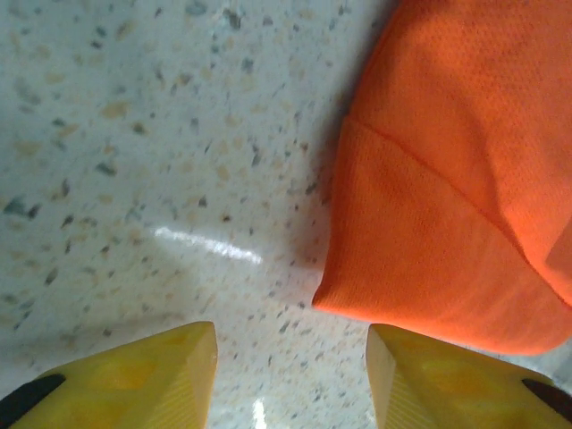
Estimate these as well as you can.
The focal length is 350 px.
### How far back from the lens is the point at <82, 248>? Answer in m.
About 0.079 meters

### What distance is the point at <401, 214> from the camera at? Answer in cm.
About 10.8 centimeters

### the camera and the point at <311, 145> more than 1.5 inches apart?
Yes

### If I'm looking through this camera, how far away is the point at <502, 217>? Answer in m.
About 0.133 meters

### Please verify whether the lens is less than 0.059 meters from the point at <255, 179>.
No

